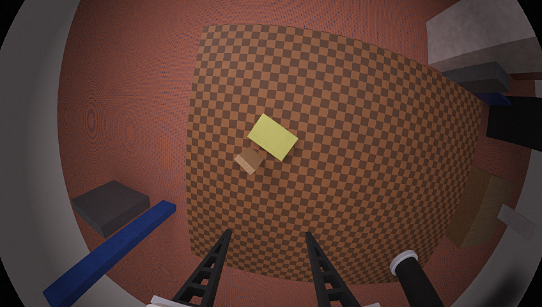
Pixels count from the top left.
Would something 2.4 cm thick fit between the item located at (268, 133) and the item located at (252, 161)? no
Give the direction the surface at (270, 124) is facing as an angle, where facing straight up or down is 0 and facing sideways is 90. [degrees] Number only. 1
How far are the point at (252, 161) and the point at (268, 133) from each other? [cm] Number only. 6.3
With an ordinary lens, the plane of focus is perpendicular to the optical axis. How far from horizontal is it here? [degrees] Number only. 15
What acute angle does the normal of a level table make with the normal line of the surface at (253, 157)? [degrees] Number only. 90
